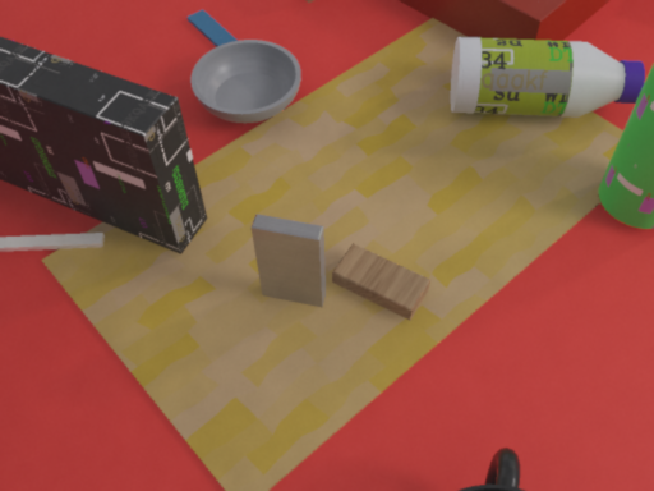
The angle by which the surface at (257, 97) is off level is 0°.
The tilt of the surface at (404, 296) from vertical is 90°.
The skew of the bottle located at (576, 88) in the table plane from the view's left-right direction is 5°.
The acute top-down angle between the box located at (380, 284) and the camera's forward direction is 58°.
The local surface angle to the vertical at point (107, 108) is 90°.
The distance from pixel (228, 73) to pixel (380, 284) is 22.8 cm.
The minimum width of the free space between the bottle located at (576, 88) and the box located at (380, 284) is 13.6 cm.
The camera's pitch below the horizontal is 54°.
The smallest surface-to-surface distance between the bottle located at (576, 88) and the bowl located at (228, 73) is 11.3 cm.
